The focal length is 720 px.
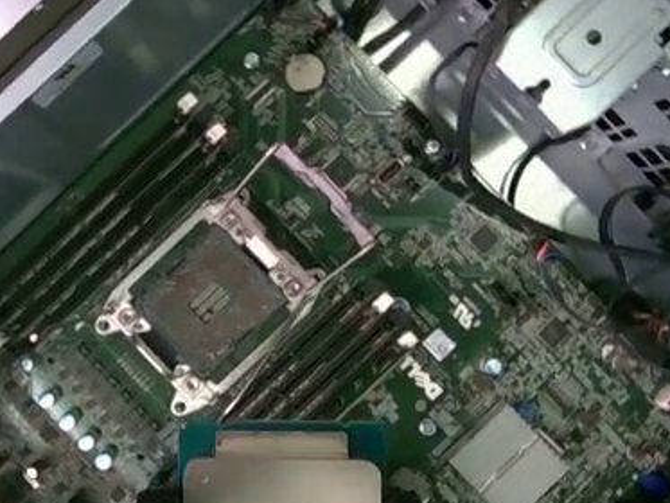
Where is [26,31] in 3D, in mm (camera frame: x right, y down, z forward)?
(-91, -65, 199)

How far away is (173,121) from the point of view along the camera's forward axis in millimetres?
349

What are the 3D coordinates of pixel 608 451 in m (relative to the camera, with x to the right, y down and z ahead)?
(0.135, 0.100, 0.378)

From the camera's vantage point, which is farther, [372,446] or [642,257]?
[642,257]

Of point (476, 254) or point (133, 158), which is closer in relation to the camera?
point (133, 158)

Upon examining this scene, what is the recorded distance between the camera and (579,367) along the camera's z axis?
0.377 metres

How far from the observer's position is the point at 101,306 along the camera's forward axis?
0.347 m

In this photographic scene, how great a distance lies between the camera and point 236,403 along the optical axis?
1.154 feet

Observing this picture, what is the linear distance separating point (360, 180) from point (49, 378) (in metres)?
0.185

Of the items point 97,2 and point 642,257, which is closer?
point 97,2

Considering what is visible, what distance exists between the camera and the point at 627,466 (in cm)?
37.9

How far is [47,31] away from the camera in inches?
7.89

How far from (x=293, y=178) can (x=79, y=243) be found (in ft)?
0.368

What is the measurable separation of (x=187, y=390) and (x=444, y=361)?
12.9 centimetres

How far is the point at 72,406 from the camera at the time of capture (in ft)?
1.126

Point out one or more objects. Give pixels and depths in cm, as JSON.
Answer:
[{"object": "socket", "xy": [209, 291], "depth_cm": 35.2}]

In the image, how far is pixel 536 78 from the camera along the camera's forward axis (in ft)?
0.953

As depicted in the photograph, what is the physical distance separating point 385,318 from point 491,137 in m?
0.114
